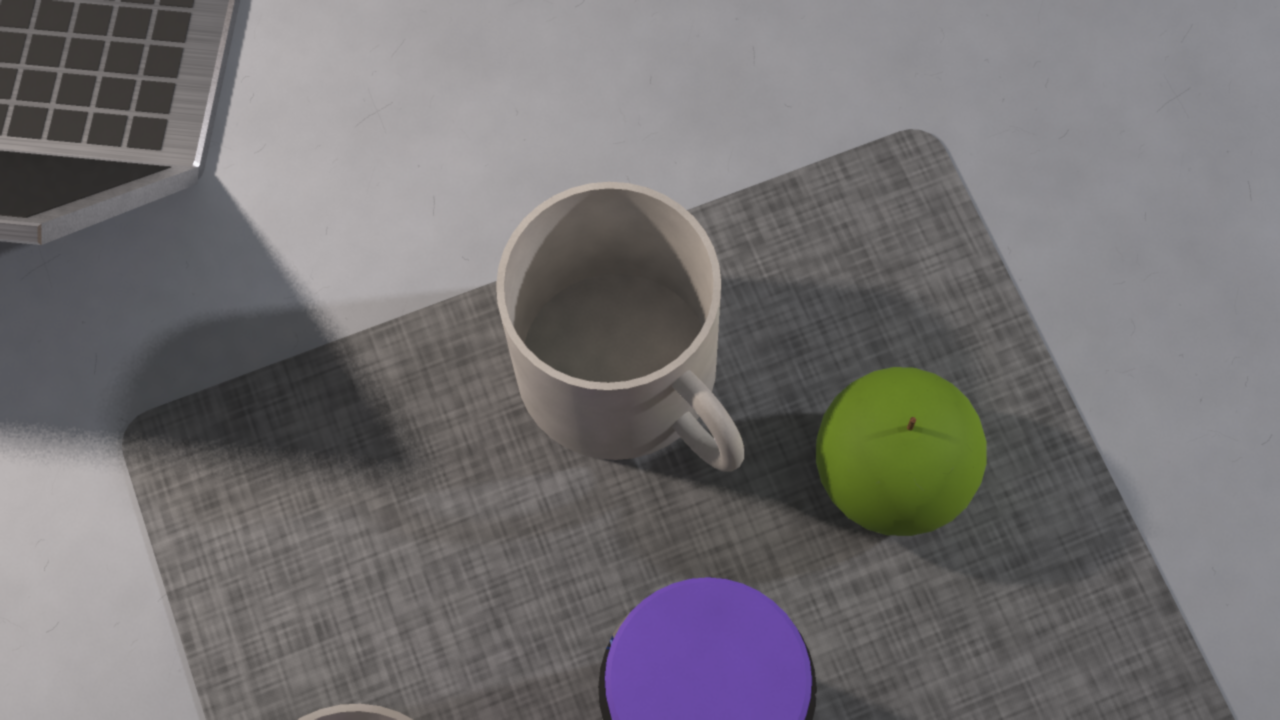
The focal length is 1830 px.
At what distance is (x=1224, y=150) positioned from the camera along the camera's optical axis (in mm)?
851

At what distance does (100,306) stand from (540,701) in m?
0.273

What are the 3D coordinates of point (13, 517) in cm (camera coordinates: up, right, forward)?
(-6.9, -27.5, 80.1)

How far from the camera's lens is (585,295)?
826mm

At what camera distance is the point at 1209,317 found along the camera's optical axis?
0.823m

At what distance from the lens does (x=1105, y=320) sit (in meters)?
0.823

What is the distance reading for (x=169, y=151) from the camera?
84.8 cm

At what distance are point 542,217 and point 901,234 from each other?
184mm

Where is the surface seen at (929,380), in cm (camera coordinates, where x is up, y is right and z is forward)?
(-0.8, 11.9, 75.3)

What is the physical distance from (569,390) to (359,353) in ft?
0.460

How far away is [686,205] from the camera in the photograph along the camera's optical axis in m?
0.846

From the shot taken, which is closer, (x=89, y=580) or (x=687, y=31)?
(x=89, y=580)

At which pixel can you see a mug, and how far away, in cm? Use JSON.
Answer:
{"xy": [617, 320], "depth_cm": 82.2}

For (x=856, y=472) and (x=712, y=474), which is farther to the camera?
(x=712, y=474)

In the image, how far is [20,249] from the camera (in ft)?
2.773

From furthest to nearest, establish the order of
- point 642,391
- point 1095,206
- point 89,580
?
point 1095,206
point 89,580
point 642,391

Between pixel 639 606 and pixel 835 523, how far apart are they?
6.61 inches

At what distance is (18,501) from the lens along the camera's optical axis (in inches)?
31.64
